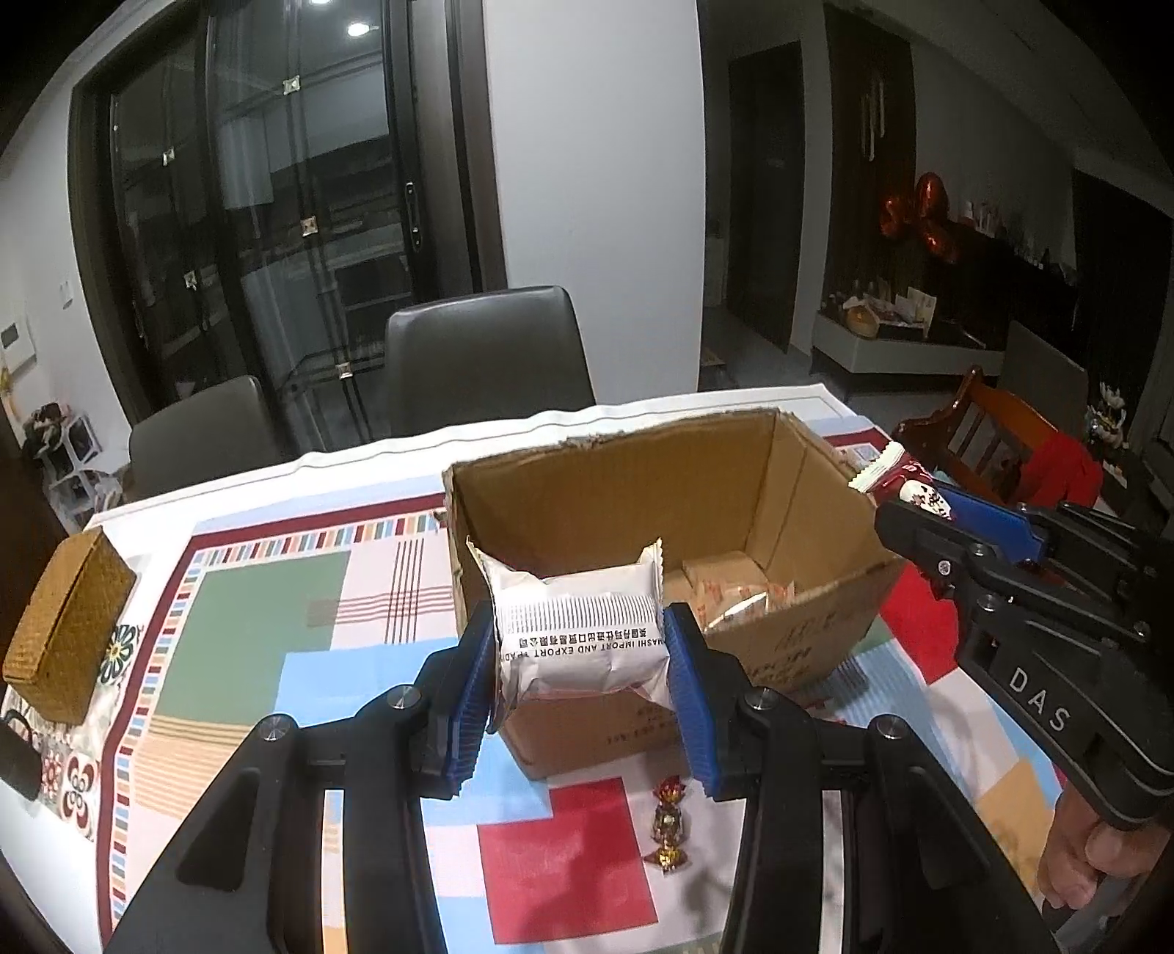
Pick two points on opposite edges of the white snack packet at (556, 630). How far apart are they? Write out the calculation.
Real span ≈ 4.1 cm
Endpoints: (495, 635), (662, 624)
Span in the image = √((662 − 495)² + (635 − 624)²) = 167 px
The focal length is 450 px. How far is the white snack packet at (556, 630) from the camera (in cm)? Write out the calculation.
Depth = focal length × real span ÷ span in the image = 450 × 4.1 ÷ 167 = 11.0 cm
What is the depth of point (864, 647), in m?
0.299
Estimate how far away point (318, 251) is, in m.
1.042
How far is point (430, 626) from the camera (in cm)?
34.7
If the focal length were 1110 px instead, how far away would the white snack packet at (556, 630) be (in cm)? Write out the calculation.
Depth = focal length × real span ÷ span in the image = 1110 × 4.1 ÷ 167 = 27.3 cm
